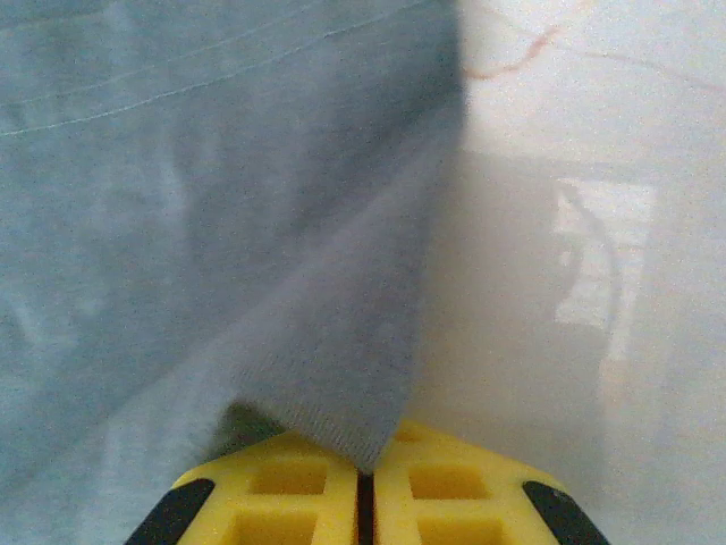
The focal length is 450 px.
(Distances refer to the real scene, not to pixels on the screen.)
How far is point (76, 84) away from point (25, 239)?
3.9 centimetres

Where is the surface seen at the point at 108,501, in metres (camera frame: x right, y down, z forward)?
(-0.061, 0.055, 0.106)

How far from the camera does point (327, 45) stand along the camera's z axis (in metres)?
0.092

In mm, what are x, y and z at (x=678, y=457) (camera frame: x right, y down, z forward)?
(59, 34, 82)

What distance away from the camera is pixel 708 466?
0.082 metres

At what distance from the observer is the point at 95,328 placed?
0.347ft

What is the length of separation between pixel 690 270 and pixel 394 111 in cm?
6.2

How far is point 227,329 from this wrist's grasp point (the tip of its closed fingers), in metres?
0.037

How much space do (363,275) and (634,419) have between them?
5.8cm

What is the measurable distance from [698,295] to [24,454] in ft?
0.503

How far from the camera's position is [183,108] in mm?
101

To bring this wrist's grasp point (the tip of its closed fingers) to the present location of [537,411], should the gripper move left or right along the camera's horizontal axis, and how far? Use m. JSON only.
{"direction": "right", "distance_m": 0.033}

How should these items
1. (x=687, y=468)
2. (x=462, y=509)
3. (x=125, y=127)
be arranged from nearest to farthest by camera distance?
(x=462, y=509) → (x=687, y=468) → (x=125, y=127)

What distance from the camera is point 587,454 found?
0.086 meters

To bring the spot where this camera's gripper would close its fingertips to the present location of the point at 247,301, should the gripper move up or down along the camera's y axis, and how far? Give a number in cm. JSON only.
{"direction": "up", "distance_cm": 2.7}

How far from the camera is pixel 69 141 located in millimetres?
106

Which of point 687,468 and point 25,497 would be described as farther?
point 25,497

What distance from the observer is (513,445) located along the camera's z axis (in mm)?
89

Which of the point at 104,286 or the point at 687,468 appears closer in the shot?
the point at 687,468

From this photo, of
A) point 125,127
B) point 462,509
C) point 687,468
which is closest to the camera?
point 462,509

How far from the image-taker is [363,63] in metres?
0.090

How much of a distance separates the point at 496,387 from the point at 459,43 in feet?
0.219

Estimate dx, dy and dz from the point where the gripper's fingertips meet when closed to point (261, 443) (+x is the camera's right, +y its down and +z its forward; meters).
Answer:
(-0.018, -0.005, -0.019)

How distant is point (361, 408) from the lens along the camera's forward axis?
0.078 meters

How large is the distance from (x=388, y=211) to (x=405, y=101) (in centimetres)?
2.2

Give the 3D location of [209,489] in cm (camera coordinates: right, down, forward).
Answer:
(-2.1, 3.0, 6.2)

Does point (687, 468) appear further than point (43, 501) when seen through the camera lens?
No
